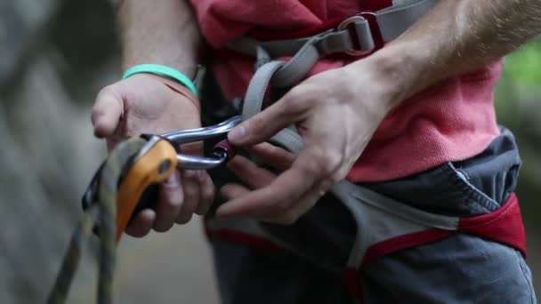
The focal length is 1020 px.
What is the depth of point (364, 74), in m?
1.01
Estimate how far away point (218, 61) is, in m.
1.21
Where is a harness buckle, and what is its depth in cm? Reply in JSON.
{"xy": [356, 35], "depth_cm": 105.8}
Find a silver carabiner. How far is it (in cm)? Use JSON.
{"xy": [200, 136], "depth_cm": 102.6}
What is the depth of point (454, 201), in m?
1.06
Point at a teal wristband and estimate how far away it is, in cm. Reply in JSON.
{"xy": [162, 73], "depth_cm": 114.2}
